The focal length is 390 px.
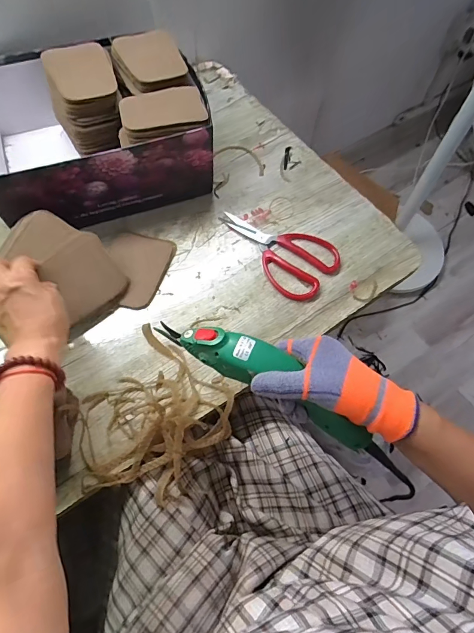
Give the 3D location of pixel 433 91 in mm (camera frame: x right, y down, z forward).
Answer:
(726, -829, 1426)

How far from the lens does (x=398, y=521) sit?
0.302 m

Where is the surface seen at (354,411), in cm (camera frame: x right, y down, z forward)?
(10.5, 8.5, 34.7)

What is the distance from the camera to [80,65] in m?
0.550

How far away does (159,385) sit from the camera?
0.472m

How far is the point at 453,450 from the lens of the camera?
0.338m

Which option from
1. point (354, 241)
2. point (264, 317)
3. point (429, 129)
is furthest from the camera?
point (429, 129)

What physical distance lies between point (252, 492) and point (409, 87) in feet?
4.909

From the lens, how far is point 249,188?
2.120ft

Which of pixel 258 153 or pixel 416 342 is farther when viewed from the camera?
pixel 416 342

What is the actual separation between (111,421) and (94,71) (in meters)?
0.487

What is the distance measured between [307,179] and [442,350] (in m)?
0.719

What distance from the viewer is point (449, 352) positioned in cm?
108.2

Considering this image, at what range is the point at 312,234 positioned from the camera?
597mm

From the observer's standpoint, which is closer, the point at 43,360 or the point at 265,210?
the point at 43,360

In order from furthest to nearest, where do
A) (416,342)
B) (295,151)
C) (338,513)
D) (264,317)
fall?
(416,342) > (295,151) > (264,317) > (338,513)

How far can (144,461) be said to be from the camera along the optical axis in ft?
1.415

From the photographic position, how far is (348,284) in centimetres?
55.5

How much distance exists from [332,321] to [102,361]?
30.7cm

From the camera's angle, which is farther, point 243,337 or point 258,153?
point 258,153

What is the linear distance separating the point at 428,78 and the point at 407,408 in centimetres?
152.4

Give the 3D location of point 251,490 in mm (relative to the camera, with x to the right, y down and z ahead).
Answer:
(18, 215, 480)

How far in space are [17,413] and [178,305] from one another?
0.257 metres
